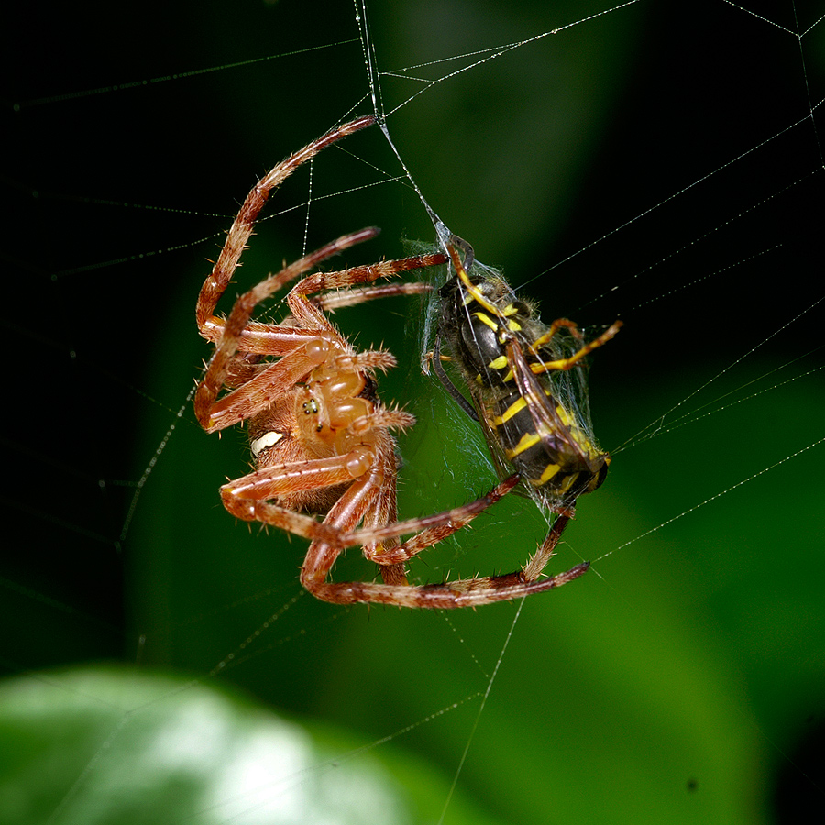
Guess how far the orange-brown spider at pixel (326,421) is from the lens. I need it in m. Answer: 0.051 m.
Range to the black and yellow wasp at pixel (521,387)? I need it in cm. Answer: 4.1 cm.
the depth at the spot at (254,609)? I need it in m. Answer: 0.053 m.
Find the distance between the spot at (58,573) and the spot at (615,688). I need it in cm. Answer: 3.5 cm.
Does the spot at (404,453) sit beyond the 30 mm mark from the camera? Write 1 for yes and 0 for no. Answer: 1
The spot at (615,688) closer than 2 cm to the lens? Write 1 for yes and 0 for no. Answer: 0
